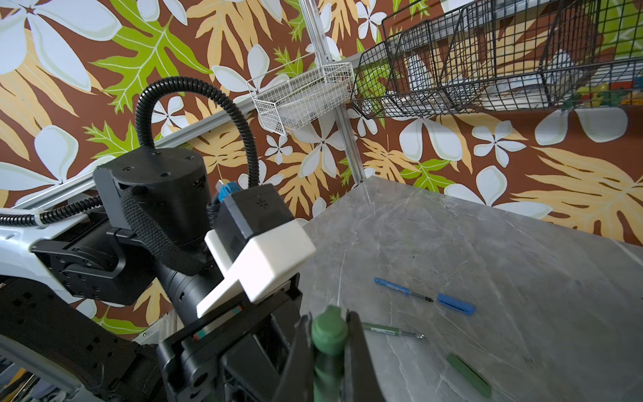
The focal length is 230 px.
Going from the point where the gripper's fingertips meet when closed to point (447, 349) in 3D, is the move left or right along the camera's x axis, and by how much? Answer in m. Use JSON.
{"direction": "right", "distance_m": 0.202}

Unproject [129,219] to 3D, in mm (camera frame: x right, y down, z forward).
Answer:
(-129, 12, 153)

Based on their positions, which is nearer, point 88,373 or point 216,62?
point 88,373

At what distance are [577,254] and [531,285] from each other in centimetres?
10.3

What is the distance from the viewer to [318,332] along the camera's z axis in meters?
0.07

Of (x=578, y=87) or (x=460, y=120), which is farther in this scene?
(x=460, y=120)

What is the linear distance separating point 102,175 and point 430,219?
62.3 centimetres

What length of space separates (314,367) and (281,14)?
2.678 feet

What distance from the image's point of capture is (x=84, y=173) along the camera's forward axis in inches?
20.44

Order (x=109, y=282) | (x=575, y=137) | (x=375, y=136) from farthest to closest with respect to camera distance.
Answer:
1. (x=375, y=136)
2. (x=575, y=137)
3. (x=109, y=282)

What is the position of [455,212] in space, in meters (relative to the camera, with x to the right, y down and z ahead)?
(0.349, 0.029, 0.578)

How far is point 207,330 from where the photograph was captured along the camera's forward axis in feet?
0.45

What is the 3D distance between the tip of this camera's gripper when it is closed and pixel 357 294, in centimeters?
43.2

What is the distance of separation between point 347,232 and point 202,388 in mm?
565

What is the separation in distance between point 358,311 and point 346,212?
1.136ft

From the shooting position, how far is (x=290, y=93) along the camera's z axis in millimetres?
700

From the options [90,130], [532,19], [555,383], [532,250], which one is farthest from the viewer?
[90,130]

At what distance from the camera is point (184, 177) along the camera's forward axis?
15.5 centimetres

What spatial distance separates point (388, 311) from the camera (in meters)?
0.44

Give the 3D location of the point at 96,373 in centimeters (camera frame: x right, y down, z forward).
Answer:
(-34.0, 24.4, 34.2)

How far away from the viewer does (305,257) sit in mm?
112

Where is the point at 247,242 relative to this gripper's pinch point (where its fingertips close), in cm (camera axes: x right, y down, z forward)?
(-3.4, -3.2, 1.0)

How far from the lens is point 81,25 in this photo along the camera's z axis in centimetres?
46.4

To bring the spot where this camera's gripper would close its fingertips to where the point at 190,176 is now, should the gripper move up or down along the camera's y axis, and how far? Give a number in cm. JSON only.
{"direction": "up", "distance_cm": 6.7}

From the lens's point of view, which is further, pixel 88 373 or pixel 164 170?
pixel 88 373

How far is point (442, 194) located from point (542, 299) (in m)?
0.33

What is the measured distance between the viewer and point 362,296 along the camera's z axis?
1.597ft
